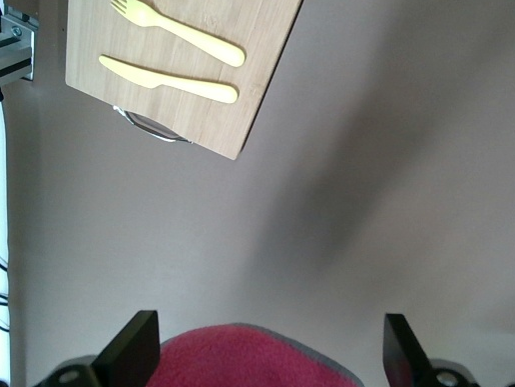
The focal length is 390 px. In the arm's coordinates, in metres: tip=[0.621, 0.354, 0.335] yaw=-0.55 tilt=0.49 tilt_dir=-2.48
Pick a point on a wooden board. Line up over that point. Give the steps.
Wooden board: at (248, 5)
Going straight down, the gripper lands at: (341, 74)
Offset right in the image ≈ -0.102 m
Offset up in the image ≈ 0.072 m
Image right, in the arm's axes = (cos(yaw), sin(yaw)) = (cos(-0.55), sin(-0.55)) = (0.853, -0.523)
Image up, in the arm's axes = (-sin(yaw), cos(yaw)) = (0.523, 0.853)
Move = offset right × image right + offset up × image up = -0.102 × (0.853, -0.523) + 0.072 × (0.523, 0.853) = (-0.049, 0.115) m
Target = tip + move = (0.621, 0.354) + (-0.049, 0.115) = (0.572, 0.469) m
Length of the move = √((-0.049)² + 0.115²) = 0.125 m
Lined up to begin with (within 0.02 m)? 0.125 ≥ 0.02, so no
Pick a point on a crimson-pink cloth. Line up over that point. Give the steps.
Crimson-pink cloth: at (225, 370)
Going straight down, the gripper lands at: (341, 74)
Offset right in the image ≈ -0.022 m
Offset up in the image ≈ -0.027 m
Image right, in the arm's axes = (cos(yaw), sin(yaw)) = (cos(-0.55), sin(-0.55)) = (0.853, -0.523)
Image up, in the arm's axes = (-sin(yaw), cos(yaw)) = (0.523, 0.853)
Move = offset right × image right + offset up × image up = -0.022 × (0.853, -0.523) + (-0.027) × (0.523, 0.853) = (-0.033, -0.012) m
Target = tip + move = (0.621, 0.354) + (-0.033, -0.012) = (0.588, 0.342) m
Length of the move = √((-0.033)² + (-0.012)²) = 0.035 m
Lined up to begin with (within 0.02 m)? 0.035 ≥ 0.02, so no
